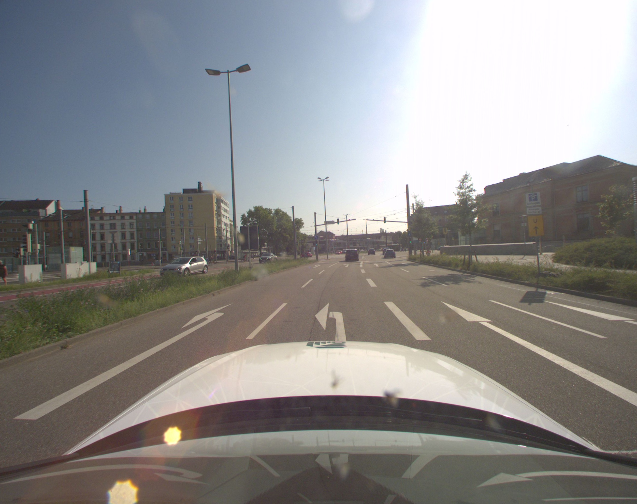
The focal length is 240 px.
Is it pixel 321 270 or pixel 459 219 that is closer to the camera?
pixel 459 219

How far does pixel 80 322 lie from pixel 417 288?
31.9 ft

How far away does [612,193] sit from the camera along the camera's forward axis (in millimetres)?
16890

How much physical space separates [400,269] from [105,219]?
97550 mm

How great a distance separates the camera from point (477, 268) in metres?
13.7

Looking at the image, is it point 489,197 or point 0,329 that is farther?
point 489,197

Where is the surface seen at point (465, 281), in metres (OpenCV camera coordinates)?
(6.60, 1.40, 11.04)

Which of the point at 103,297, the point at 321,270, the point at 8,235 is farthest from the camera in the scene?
the point at 8,235

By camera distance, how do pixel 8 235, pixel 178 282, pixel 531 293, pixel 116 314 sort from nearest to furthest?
pixel 116 314 → pixel 531 293 → pixel 178 282 → pixel 8 235

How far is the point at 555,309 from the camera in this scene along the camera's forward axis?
5807 mm

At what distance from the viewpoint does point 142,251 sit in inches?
3101

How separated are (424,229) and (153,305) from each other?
26330mm

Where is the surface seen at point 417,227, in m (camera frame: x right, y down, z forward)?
(10.49, -2.50, 26.48)

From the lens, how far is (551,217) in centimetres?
3827

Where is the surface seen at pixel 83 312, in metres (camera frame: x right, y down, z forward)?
(-5.23, 1.33, 5.20)

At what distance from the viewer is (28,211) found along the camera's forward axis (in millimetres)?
75842

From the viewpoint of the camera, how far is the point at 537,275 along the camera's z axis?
10.4 metres

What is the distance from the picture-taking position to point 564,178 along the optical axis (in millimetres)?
36816

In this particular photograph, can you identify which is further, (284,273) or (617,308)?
(284,273)

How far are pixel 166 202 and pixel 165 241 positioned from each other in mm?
13083

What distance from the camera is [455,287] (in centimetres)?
930

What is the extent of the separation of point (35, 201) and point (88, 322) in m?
117

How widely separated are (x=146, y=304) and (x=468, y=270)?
16.0 meters
